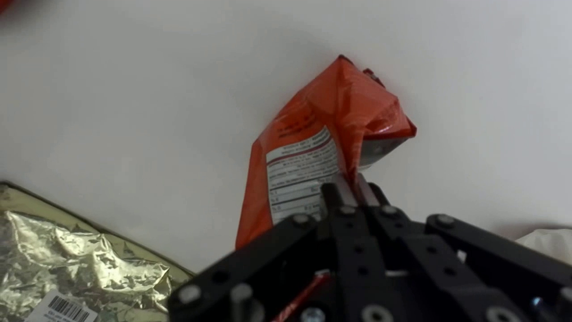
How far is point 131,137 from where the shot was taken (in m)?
0.301

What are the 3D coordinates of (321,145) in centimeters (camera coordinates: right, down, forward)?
(1.8, -0.9, 17.8)

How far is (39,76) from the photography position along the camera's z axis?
276 millimetres

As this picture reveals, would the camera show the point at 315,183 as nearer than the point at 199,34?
Yes

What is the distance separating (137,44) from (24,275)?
30.9cm

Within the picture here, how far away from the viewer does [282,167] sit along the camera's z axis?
183mm

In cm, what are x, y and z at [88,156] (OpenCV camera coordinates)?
(-20.0, -0.6, 33.0)

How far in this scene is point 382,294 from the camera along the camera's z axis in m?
0.078

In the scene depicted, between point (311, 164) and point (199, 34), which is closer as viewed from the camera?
point (311, 164)

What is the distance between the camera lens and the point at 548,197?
0.250 metres

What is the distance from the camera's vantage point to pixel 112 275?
0.401 metres

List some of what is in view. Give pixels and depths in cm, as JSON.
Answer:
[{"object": "gold foil bag", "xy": [85, 259], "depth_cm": 39.3}]

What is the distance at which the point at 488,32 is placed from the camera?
0.607 feet

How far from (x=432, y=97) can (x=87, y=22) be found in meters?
0.245

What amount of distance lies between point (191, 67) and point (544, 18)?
0.714 feet

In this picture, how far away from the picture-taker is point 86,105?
0.939ft

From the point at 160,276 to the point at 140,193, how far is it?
133 mm

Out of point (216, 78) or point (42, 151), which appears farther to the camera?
point (42, 151)
